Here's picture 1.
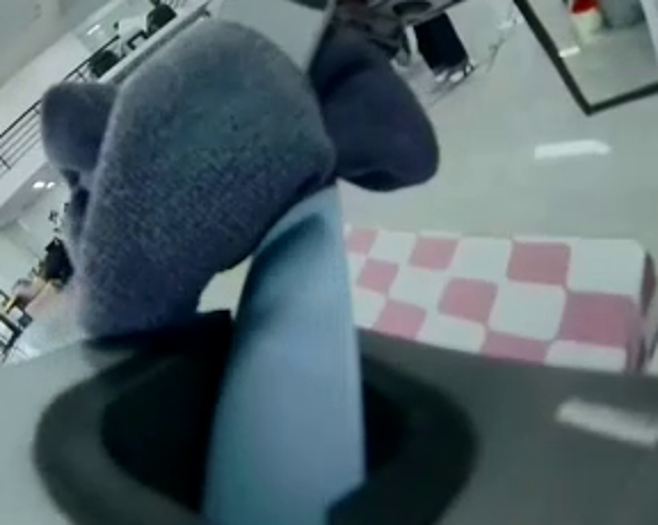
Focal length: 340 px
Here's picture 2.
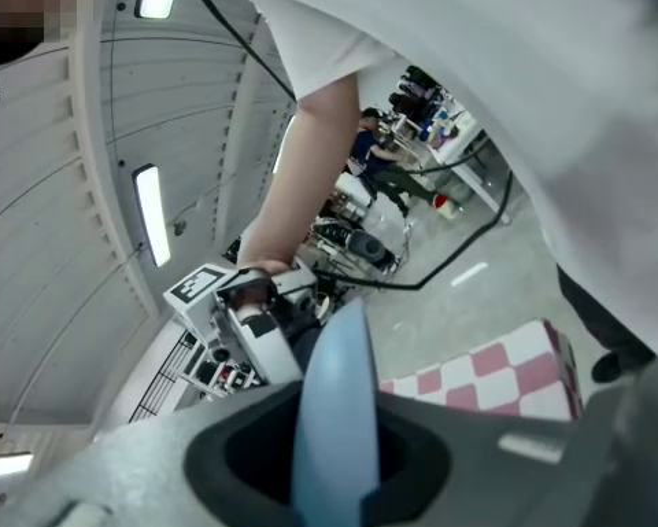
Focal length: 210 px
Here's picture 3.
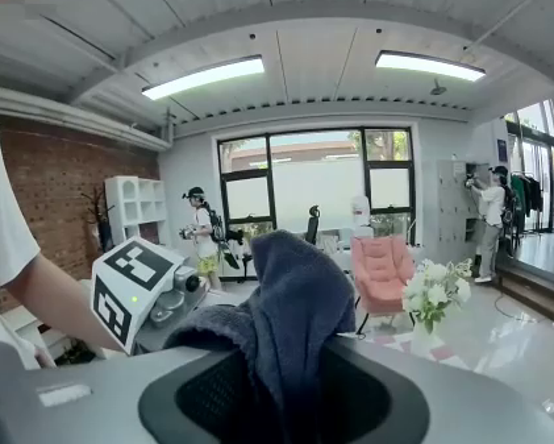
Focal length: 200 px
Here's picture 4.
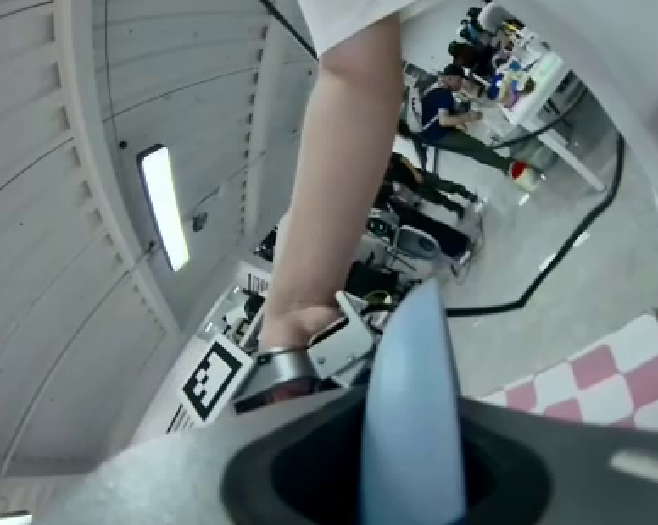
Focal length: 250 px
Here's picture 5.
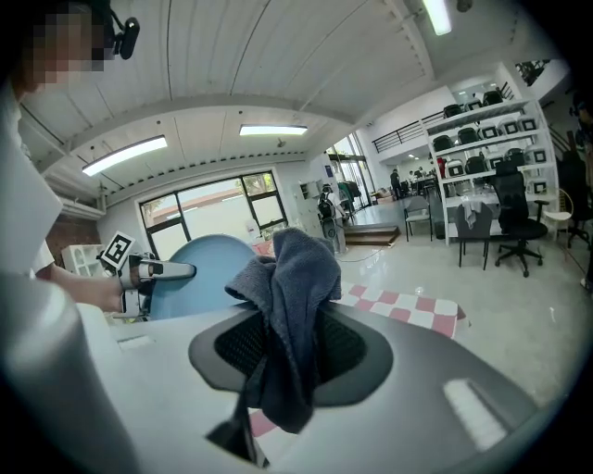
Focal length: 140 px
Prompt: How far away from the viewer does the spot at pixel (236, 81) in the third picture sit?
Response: Roughly 231.3 centimetres from the viewpoint.

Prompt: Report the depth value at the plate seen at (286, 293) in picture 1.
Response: Estimated at 7.7 centimetres.

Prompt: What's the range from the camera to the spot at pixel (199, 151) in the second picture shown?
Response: Somewhere near 228.6 centimetres.

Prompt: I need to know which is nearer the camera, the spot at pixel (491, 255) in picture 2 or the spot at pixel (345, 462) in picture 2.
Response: The nearer one is the spot at pixel (345, 462) in picture 2.

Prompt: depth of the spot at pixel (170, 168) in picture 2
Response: The spot at pixel (170, 168) in picture 2 sits about 193.3 centimetres away.

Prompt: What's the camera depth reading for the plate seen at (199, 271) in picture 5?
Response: About 22.2 centimetres from the camera.

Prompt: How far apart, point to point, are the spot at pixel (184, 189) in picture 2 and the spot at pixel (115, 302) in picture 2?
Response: Around 171.1 centimetres, point to point.

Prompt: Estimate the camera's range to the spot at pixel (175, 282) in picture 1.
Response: Roughly 7.1 centimetres.

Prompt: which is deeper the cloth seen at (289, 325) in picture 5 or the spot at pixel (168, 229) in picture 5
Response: The spot at pixel (168, 229) in picture 5.

